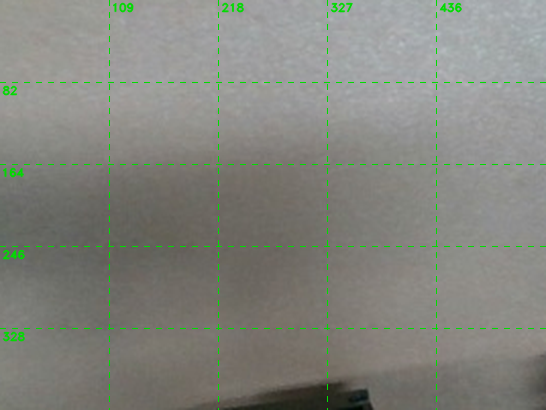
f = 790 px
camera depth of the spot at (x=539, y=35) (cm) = 16.1
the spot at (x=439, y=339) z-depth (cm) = 17.0
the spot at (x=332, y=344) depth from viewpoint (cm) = 17.1
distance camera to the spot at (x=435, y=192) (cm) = 16.6
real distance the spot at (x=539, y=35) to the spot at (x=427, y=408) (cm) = 8.4
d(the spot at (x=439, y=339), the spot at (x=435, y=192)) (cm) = 3.2
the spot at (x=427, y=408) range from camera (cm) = 17.2
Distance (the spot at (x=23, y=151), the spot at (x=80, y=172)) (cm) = 1.2
